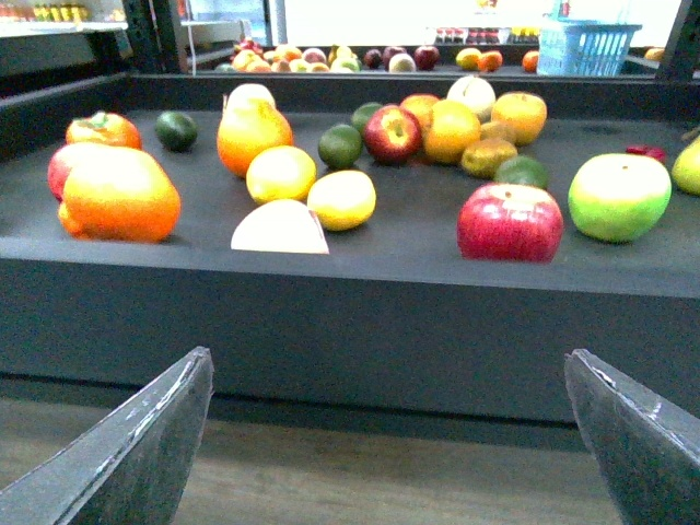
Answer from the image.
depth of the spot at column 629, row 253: 39.0 cm
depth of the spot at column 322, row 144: 58.5 cm
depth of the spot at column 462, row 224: 35.7 cm
